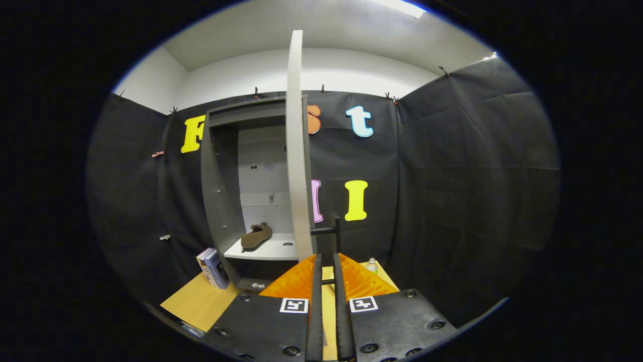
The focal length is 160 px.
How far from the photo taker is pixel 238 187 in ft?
2.413

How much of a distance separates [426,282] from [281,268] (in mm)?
896

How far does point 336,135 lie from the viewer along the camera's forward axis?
1.032 m

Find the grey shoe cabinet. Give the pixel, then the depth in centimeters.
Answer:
[221,201], 55.8 centimeters

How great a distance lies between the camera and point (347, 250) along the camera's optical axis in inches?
42.79

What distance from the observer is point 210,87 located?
83.5 cm

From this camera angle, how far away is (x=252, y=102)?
1.462 ft

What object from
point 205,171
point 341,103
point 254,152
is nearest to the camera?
point 205,171

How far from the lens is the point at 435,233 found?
0.757 m

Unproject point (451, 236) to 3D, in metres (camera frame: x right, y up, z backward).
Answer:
(0.656, -0.292, -0.635)

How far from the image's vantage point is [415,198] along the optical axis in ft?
3.100

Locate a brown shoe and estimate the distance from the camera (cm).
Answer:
(256, 236), 58.5 cm

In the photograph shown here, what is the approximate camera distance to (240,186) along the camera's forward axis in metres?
0.750

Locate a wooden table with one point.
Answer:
[198,301]

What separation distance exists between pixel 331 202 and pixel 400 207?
492mm

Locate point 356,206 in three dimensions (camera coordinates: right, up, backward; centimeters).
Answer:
(20.6, -14.6, -107.0)

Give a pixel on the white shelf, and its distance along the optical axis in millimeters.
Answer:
[274, 250], 565 millimeters

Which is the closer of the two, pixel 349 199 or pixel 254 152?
pixel 254 152

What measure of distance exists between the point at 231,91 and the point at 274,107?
860mm

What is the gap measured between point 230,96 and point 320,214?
1178 mm

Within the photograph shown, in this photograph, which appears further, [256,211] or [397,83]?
[397,83]

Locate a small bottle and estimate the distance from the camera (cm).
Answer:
[371,265], 64.3 cm
